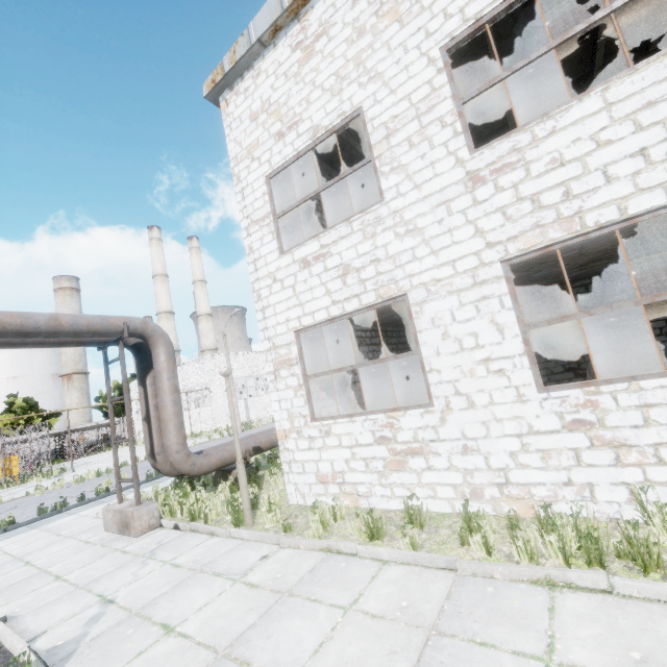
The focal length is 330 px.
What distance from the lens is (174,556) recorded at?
627 cm

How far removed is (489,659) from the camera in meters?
2.86

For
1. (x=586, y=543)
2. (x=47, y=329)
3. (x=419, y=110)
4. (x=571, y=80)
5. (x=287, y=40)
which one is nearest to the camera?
(x=586, y=543)

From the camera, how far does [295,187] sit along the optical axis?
1090cm

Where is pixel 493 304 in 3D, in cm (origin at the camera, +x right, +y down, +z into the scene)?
(257, -46, 536)

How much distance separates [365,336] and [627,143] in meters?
8.66

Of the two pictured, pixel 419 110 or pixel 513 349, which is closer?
pixel 513 349

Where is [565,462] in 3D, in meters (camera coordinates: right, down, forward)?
(3.34, 1.86, 4.81)

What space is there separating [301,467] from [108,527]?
17.6 ft

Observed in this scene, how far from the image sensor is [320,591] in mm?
4281

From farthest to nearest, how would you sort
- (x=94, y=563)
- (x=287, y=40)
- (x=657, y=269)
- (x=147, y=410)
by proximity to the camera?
(x=657, y=269), (x=147, y=410), (x=287, y=40), (x=94, y=563)

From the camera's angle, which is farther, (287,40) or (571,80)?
(571,80)

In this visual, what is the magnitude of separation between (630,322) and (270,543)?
13187 mm

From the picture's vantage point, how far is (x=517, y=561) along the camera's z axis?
4082mm

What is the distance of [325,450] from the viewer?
724 centimetres

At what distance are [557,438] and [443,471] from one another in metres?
1.86

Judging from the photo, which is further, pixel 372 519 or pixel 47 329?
pixel 47 329

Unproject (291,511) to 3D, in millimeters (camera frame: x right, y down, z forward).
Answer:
(-931, 3921, 7359)

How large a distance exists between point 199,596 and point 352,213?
42.7 ft

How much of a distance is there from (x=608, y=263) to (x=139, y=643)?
13482 mm

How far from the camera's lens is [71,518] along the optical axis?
422 inches

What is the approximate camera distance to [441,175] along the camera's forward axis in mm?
5836

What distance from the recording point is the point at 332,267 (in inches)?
281
